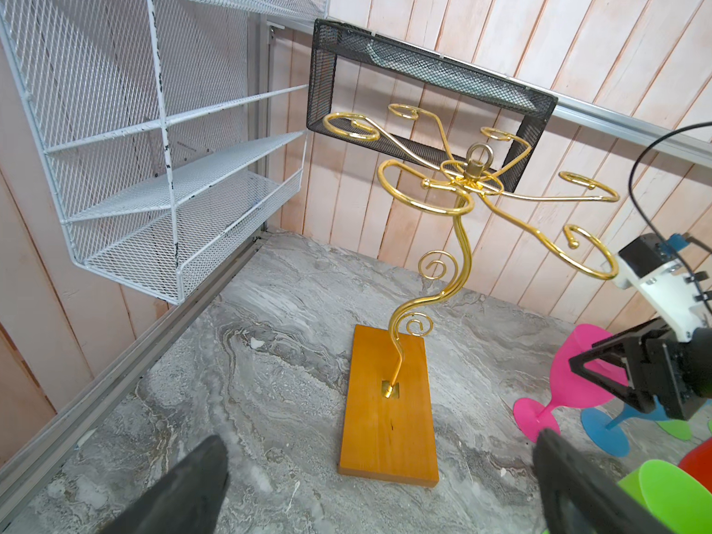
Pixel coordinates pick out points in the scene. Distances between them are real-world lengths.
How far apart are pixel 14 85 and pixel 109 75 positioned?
3.40 inches

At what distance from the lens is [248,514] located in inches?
12.79

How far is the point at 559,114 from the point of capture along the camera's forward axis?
0.48 m

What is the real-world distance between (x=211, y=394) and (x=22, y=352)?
0.619 ft

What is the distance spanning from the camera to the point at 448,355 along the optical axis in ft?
1.75

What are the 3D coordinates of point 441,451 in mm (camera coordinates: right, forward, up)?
(115, 406, -232)

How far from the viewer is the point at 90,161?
329mm

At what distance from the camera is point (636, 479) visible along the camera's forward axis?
250 millimetres

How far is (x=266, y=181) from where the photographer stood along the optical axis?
1.963ft

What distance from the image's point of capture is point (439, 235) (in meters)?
0.68

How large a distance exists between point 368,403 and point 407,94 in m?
0.49

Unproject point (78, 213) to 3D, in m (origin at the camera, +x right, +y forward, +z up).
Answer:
(-0.273, 0.331, 0.050)

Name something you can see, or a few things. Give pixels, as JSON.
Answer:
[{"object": "wine glass rack", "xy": [473, 175]}]

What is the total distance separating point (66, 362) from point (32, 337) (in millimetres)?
61

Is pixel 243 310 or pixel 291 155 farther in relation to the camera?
pixel 291 155

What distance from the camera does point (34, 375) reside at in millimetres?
371

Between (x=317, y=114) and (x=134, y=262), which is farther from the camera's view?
(x=317, y=114)

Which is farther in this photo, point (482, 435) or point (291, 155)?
point (291, 155)
